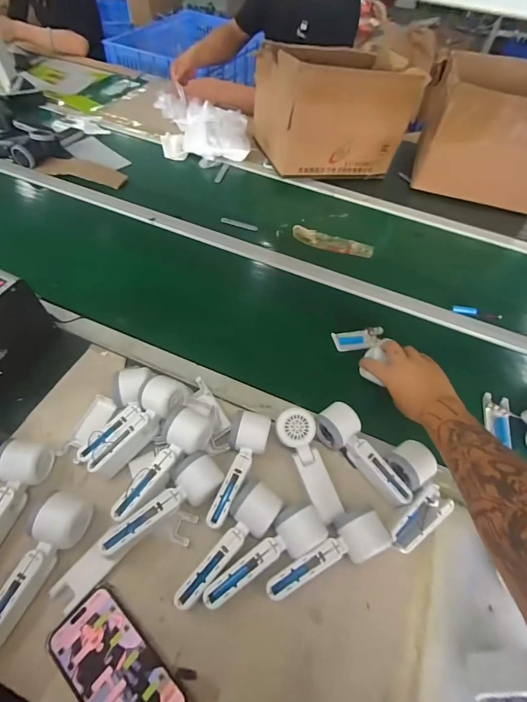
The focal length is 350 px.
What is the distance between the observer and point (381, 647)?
0.413 m

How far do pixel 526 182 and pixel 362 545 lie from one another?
97.8cm

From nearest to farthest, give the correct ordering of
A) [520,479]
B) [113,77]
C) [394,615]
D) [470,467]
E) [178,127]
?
[520,479], [470,467], [394,615], [178,127], [113,77]

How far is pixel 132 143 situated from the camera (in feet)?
3.483

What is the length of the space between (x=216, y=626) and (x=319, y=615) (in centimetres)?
12.5

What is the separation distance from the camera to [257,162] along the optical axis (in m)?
1.011

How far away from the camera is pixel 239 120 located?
100.0cm

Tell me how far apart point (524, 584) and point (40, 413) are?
2.105 ft

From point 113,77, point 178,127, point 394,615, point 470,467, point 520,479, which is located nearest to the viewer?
point 520,479

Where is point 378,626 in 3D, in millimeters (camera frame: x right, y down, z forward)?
(141, 337, 424)

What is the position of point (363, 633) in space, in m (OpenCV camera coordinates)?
(0.121, 0.342, 0.419)

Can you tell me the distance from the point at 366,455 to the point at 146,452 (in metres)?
0.324

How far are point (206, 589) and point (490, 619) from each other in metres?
0.355

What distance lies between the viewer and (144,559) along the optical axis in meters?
0.442

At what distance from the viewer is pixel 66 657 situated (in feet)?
1.250

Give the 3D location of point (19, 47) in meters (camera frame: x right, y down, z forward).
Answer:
(-0.943, -1.176, 1.340)

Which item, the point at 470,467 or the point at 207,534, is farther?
the point at 207,534

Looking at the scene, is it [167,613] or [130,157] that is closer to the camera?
[167,613]

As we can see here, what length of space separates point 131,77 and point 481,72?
3.959 ft

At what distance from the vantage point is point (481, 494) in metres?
0.357

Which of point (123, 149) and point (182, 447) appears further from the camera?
point (123, 149)

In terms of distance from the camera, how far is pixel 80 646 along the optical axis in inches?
15.24

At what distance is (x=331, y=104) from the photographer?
32.75 inches
